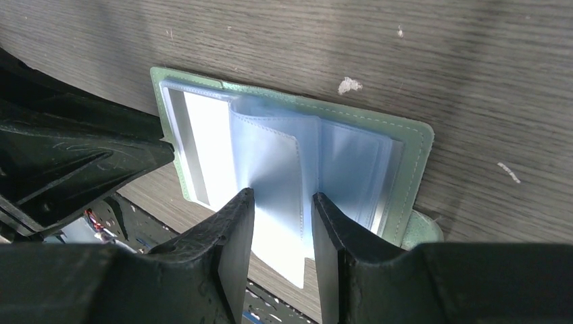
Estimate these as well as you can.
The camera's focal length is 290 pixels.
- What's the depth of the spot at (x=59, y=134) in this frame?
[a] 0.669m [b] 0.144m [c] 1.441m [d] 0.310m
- b
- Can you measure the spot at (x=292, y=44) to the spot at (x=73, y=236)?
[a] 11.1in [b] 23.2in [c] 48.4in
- b
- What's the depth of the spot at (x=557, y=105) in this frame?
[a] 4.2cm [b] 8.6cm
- b
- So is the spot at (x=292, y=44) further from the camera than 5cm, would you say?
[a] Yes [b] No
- a
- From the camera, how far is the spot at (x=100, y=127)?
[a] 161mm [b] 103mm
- a
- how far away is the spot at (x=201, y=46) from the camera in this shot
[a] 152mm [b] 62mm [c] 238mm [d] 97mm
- a
